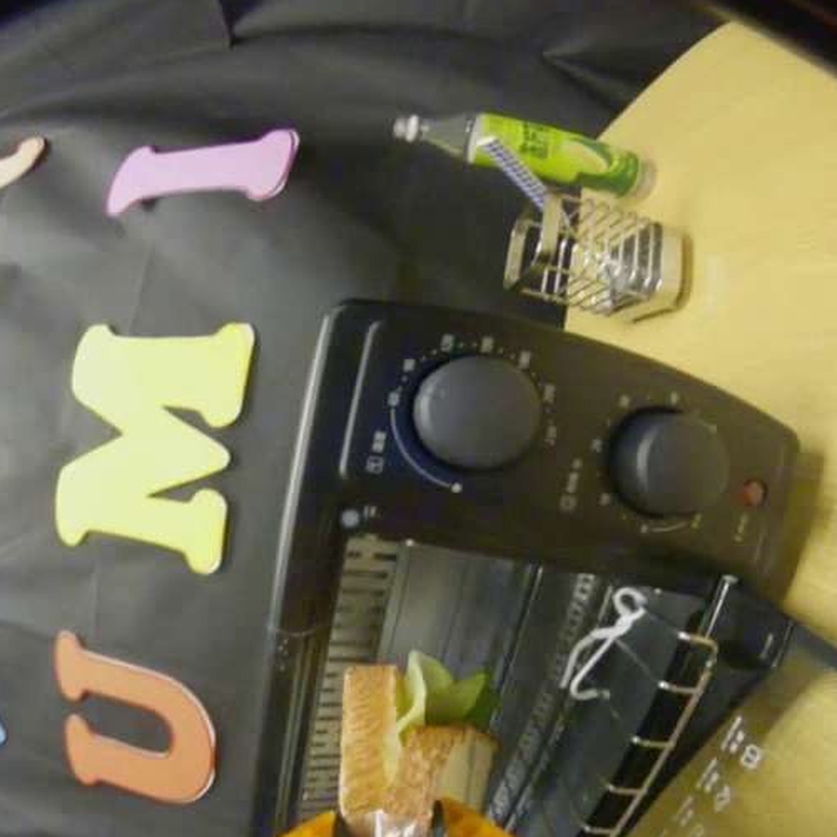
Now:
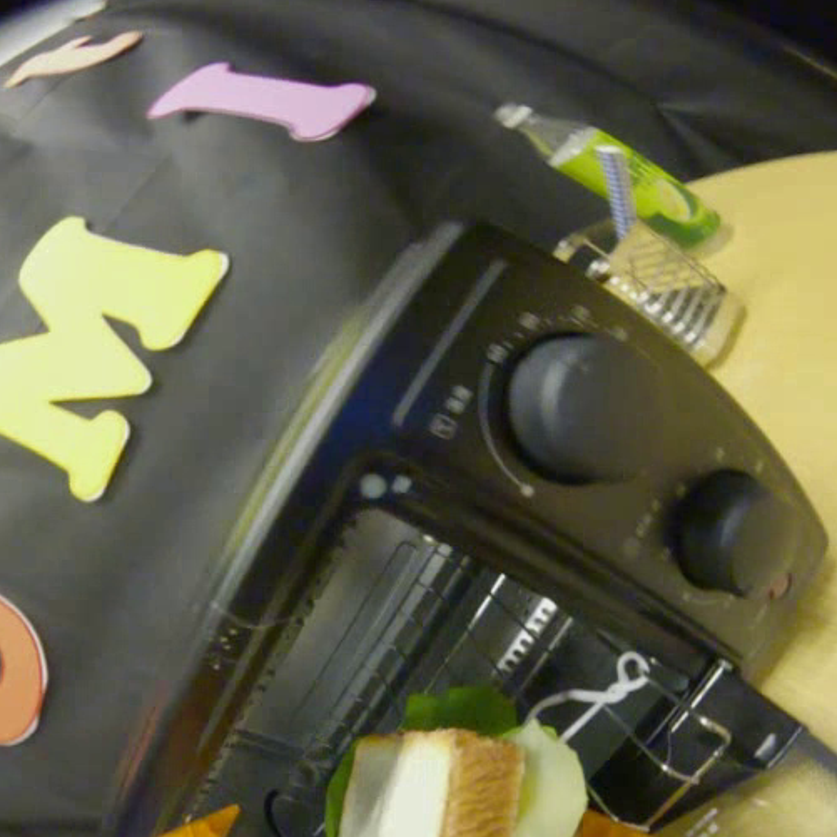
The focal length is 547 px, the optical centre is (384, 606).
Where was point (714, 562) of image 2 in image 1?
[644, 495]
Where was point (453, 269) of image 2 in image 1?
[344, 339]
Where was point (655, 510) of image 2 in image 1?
[578, 467]
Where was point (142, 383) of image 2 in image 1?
[222, 458]
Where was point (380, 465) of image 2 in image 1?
[347, 503]
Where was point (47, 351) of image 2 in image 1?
[128, 451]
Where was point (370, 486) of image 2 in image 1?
[348, 519]
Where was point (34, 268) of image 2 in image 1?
[82, 380]
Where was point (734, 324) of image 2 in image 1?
[683, 256]
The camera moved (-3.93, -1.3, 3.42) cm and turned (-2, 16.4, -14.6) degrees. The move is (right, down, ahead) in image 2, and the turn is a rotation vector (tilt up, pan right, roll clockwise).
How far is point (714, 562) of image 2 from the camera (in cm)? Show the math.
In image 1: (644, 495)
Lens distortion: too large to triangulate
Depth ≈ 11.1 cm
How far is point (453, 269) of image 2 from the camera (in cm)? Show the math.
In image 1: (344, 339)
Lens distortion: too large to triangulate
Depth ≈ 8.5 cm
